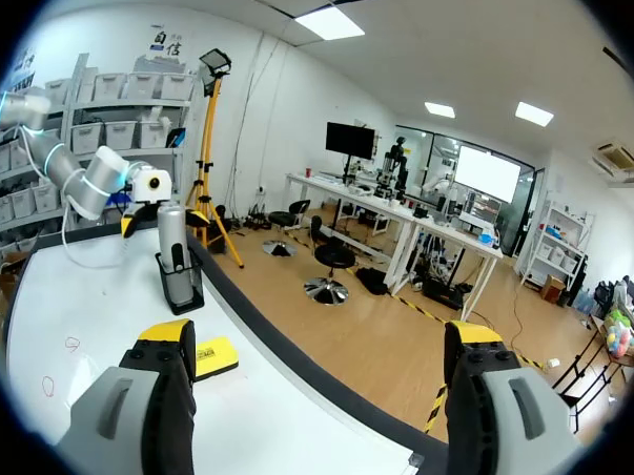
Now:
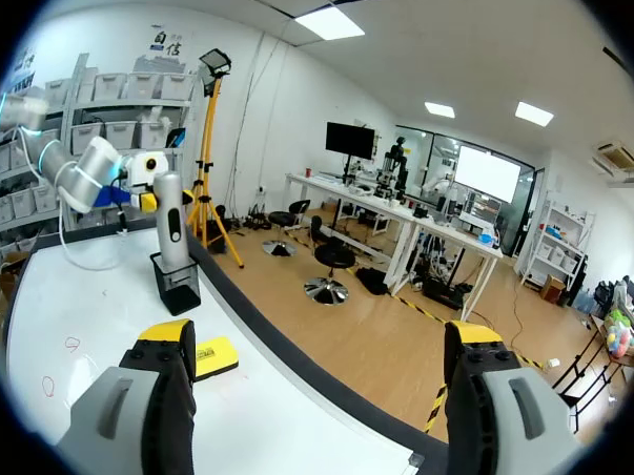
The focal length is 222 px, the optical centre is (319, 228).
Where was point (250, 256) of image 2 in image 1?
[250, 256]
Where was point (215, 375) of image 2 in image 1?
[214, 375]
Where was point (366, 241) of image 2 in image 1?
[366, 241]
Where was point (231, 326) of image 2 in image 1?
[232, 326]
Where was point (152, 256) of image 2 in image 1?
[155, 256]
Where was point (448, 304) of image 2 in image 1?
[448, 304]
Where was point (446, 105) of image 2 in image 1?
[446, 105]
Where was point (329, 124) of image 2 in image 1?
[329, 124]
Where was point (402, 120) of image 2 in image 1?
[402, 120]
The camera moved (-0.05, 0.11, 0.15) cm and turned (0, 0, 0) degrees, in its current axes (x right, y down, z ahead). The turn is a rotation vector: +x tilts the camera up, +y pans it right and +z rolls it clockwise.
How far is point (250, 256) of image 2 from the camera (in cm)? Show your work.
Same point in image 1: (250, 256)
Lens distortion: small
Corrected for the turn = (250, 256) rotated by (0, 0, 0) degrees = (250, 256)
Parallax in x = 250 - 250 = 0 px, too small to triangulate
Depth by eye ≈ 208.1 cm
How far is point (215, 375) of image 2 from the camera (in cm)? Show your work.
Same point in image 1: (214, 375)
Lens distortion: too large to triangulate
Depth by eye ≈ 24.4 cm
